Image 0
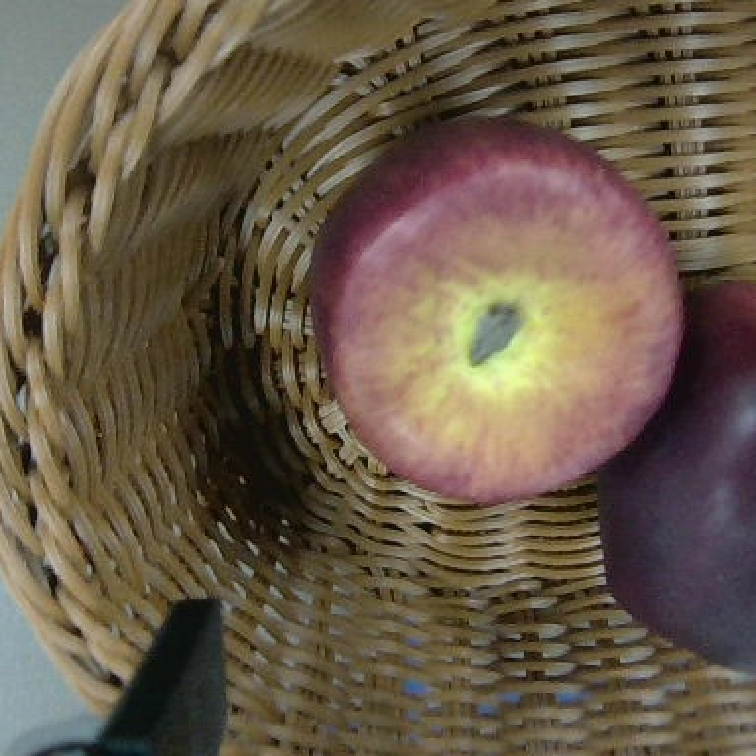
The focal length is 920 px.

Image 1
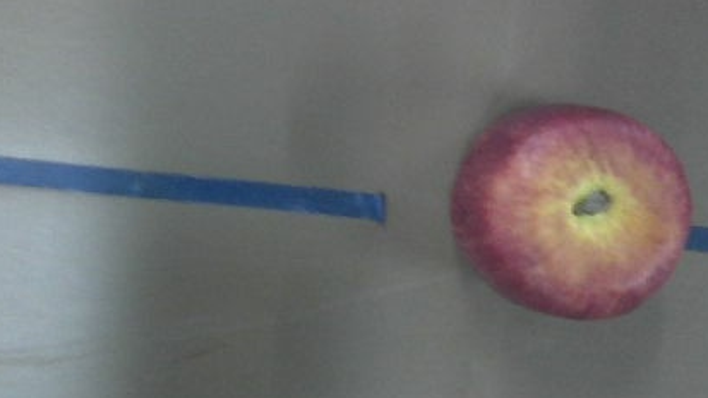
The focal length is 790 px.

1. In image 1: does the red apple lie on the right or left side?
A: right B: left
A
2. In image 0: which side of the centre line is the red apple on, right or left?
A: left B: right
B
